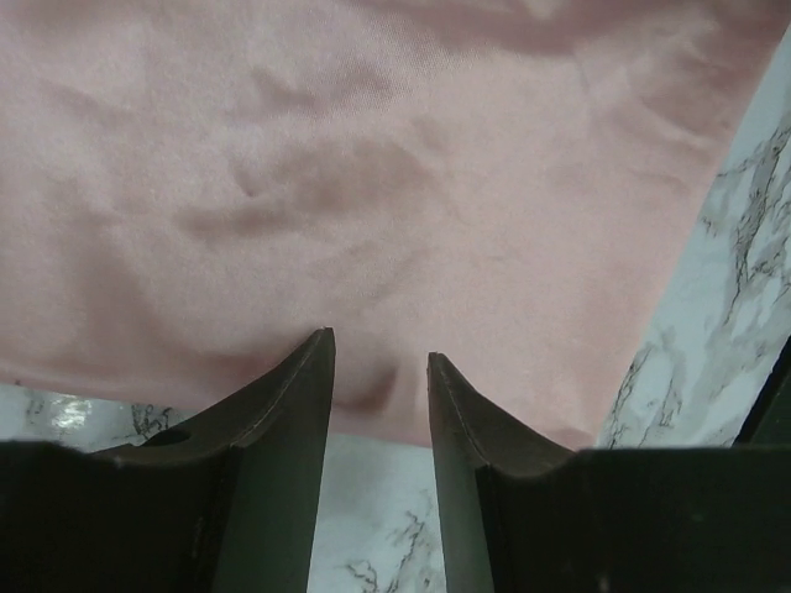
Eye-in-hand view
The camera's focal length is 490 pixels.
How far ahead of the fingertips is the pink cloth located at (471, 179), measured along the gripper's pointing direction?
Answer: around 59 mm
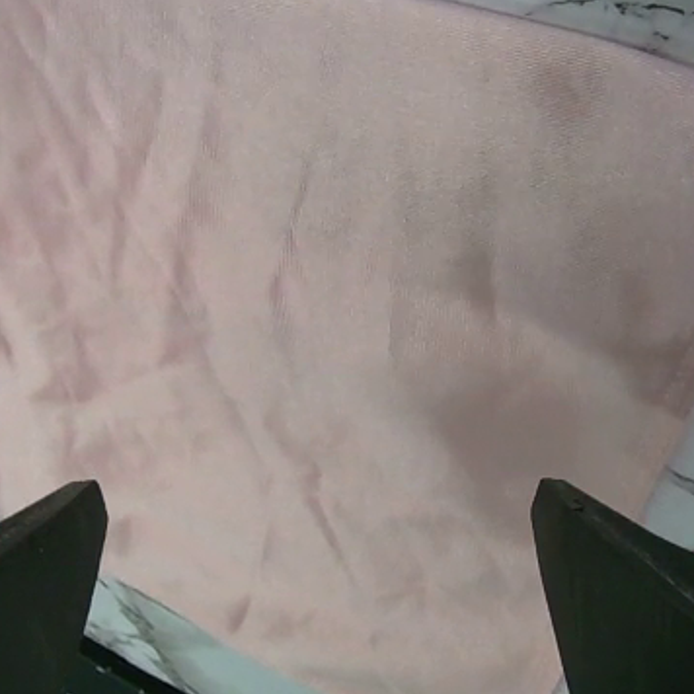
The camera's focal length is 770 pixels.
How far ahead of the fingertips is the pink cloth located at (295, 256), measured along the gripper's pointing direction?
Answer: around 80 mm
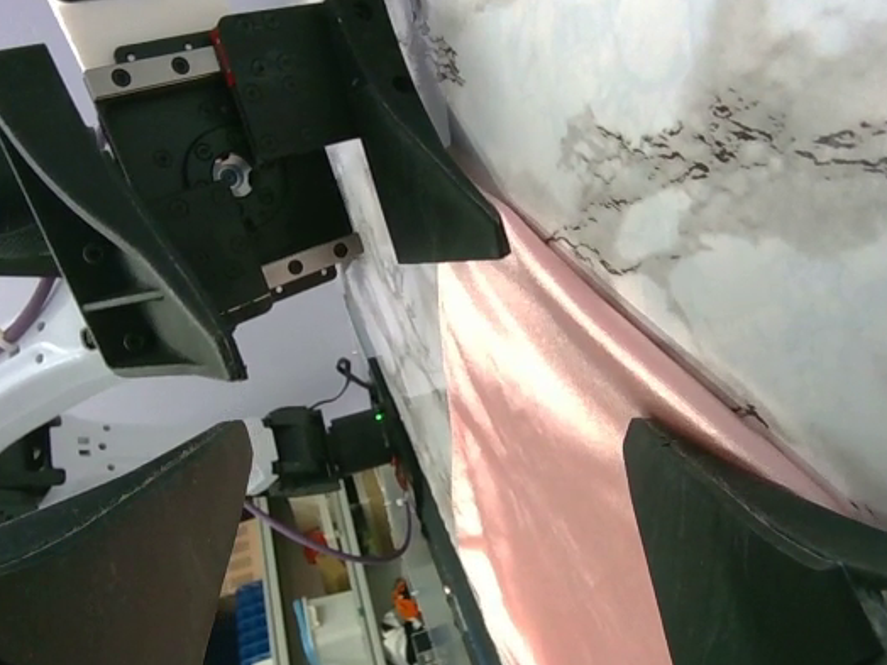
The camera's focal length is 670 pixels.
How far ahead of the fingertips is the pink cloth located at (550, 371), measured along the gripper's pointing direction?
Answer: around 37 mm
